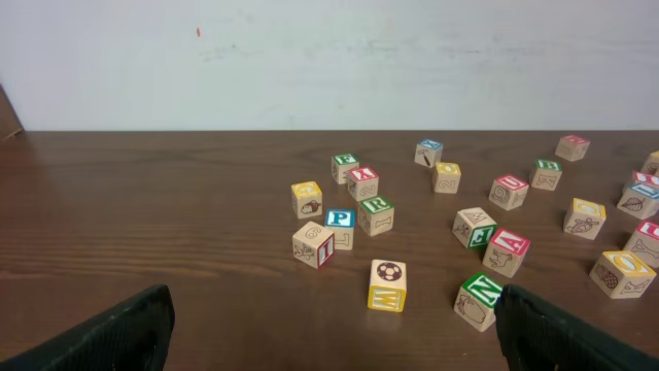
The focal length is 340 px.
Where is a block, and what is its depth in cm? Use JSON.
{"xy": [623, 276], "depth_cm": 28.8}
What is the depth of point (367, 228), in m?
0.373
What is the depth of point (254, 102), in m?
0.593
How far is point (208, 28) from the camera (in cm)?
52.7
